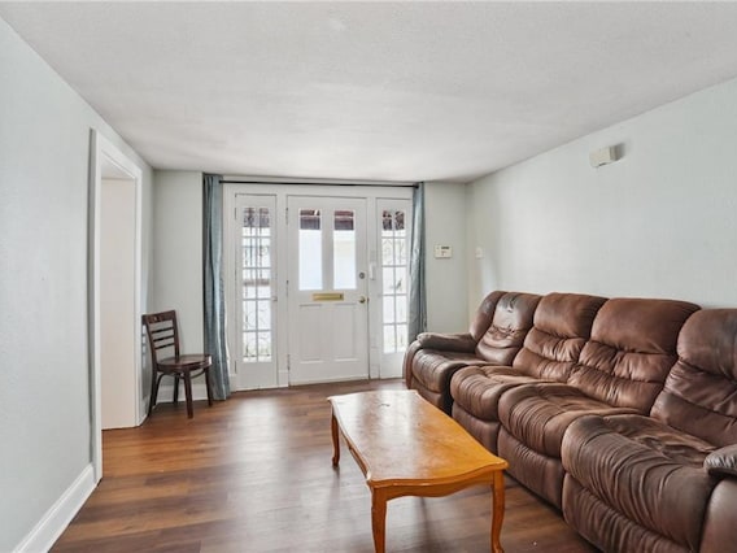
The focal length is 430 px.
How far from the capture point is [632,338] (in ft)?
8.49

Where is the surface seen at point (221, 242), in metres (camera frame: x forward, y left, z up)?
(4.41, 1.51, 0.35)

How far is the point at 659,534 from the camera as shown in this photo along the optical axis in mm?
1616

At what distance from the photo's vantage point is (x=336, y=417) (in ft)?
8.53

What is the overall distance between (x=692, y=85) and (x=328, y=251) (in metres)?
3.39

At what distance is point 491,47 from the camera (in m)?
1.94

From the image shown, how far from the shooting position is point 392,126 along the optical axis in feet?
9.92

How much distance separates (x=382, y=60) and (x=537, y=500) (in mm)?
2450

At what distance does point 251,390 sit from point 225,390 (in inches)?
13.9

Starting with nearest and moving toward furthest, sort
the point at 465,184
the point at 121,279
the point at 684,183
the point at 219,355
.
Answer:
1. the point at 684,183
2. the point at 121,279
3. the point at 219,355
4. the point at 465,184

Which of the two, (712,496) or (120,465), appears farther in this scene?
(120,465)

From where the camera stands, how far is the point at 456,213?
515 centimetres

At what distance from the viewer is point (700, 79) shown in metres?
2.34

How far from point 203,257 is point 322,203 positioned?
4.55ft

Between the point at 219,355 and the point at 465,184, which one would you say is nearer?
the point at 219,355

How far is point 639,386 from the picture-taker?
244cm

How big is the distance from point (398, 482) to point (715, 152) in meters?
2.50

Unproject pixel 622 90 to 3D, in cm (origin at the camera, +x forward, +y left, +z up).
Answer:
(246, -146, 107)

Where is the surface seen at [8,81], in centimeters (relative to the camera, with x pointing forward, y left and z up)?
(175, 146, 79)

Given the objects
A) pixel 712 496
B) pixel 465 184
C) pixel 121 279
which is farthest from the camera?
pixel 465 184

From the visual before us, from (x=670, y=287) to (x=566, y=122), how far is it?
1.30 metres

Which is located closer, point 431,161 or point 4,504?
point 4,504

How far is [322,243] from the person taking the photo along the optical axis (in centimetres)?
479
